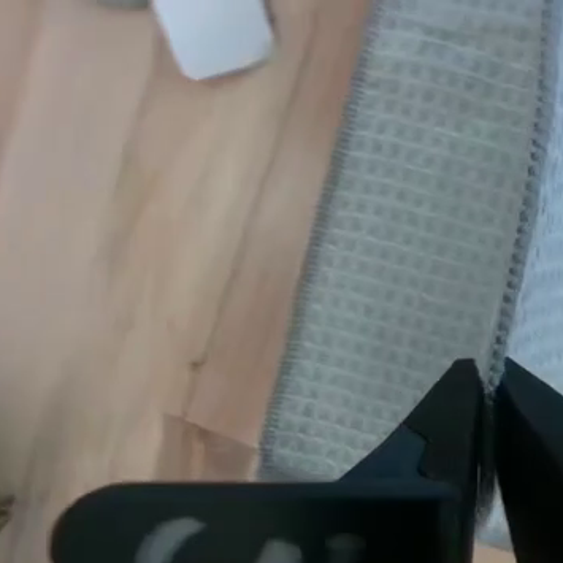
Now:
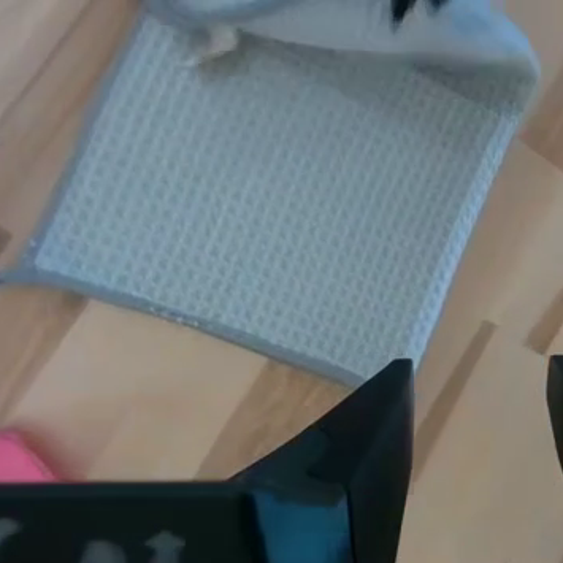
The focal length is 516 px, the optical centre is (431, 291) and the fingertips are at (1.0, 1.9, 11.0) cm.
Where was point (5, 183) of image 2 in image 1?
[235, 394]
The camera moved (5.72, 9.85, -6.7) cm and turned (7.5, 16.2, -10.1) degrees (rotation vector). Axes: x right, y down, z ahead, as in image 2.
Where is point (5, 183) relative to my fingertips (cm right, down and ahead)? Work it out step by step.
Same point in image 1: (235, 394)
Lens distortion: small
With the camera's turn undone = (235, 394) rotated by (-7.5, -16.2, 10.1) degrees = (5, 433)
Disparity in y = 433 - 183 = 250 px
Pixels from centre = 433 - 291 = 142 px
Depth = (focal length · move down - pixels from centre · move ahead) / disparity = (516 · 9.85 - 142 · (-6.7)) / 250 = (5082.6 - (-951.4)) / 250 = 6034 / 250 = 24.1 cm
Right of the camera ≈ -20.2 cm
Down from the camera ≈ -5.1 cm
From the fingertips = (right, down, depth) - fingertips = (-20.2, -5.1, 24.1) - (1.0, 1.9, 11.0) = (-21.2, -7.0, 13.1) cm
If I closed now, would that point be between the fingertips? no
